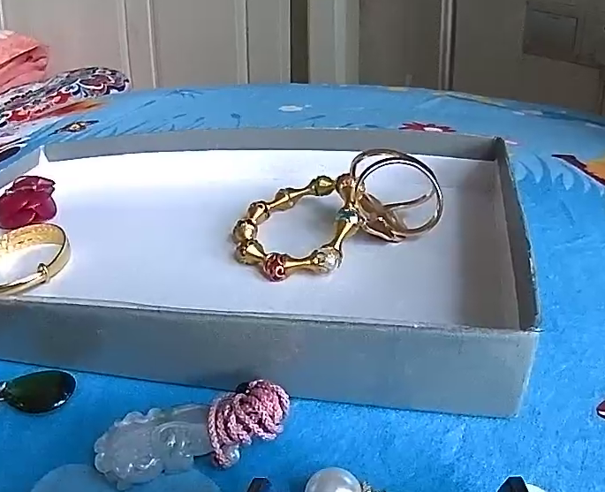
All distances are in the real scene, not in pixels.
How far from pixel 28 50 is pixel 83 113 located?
0.86 metres

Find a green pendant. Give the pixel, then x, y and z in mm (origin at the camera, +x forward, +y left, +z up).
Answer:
[34, 390], at (165, 93, -44)

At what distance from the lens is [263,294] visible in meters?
0.21

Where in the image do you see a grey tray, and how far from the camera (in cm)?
[206, 342], 15.2 cm

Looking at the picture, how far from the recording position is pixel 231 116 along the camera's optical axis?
46.2 centimetres

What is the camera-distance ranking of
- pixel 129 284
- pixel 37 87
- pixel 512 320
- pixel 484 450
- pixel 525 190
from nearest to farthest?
1. pixel 484 450
2. pixel 512 320
3. pixel 129 284
4. pixel 525 190
5. pixel 37 87

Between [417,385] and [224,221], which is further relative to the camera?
[224,221]

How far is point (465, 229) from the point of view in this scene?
24.0 centimetres

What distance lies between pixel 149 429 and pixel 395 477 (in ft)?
0.22

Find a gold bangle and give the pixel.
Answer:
(15, 258)

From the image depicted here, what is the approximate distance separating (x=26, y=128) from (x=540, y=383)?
55.0 cm

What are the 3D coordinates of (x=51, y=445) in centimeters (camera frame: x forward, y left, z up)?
(14.9, 8.0, -5.7)

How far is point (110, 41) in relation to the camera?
1.10 meters

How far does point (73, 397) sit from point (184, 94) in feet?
1.37

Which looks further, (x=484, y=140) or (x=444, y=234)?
(x=484, y=140)

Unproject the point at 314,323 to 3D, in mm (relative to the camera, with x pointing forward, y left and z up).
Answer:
(139, -3, -20)

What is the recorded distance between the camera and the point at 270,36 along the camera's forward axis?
90.7 cm

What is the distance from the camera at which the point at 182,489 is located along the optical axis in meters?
0.13

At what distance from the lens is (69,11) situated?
1.13 m

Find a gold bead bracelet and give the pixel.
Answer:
[294,227]

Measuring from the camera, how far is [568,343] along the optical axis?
172 mm
